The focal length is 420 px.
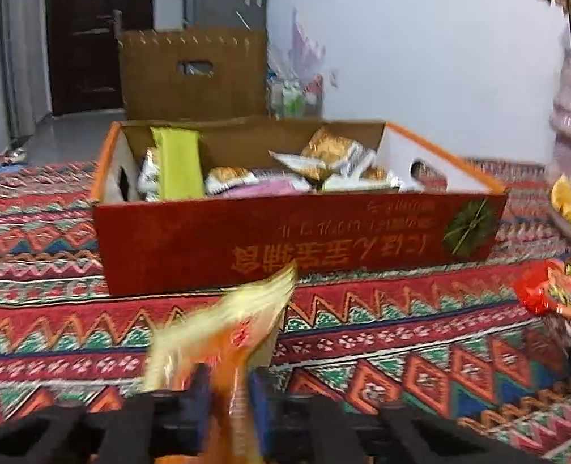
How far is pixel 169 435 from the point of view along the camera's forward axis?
0.087 m

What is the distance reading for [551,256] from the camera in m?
0.380

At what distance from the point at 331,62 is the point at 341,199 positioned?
5.670 feet

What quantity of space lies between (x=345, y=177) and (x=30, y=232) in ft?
1.059

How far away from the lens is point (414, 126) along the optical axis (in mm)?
1283

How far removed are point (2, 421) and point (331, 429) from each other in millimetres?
180

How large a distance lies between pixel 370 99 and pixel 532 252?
4.123 ft

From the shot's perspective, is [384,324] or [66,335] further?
[384,324]

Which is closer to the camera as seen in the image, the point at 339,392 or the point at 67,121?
the point at 339,392

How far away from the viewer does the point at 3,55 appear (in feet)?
8.707

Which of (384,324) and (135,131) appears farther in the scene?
(135,131)

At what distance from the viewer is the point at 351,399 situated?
20.9cm

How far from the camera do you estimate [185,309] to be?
262mm

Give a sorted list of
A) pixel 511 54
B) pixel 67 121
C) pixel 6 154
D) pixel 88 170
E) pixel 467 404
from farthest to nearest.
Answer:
pixel 67 121
pixel 6 154
pixel 511 54
pixel 88 170
pixel 467 404

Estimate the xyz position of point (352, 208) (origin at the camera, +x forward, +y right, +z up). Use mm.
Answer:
(282, 45, 16)

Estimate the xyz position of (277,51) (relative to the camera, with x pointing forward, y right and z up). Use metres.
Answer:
(2.515, -0.023, 1.145)

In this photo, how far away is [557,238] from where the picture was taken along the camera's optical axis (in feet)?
1.391

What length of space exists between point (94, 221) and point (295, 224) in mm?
127

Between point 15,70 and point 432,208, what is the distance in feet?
12.847

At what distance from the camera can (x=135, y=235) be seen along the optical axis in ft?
0.817

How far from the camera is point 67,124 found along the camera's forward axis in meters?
3.649

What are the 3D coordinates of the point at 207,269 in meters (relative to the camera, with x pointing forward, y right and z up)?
(0.276, -0.052, -0.025)

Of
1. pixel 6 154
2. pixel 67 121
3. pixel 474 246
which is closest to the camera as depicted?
pixel 474 246
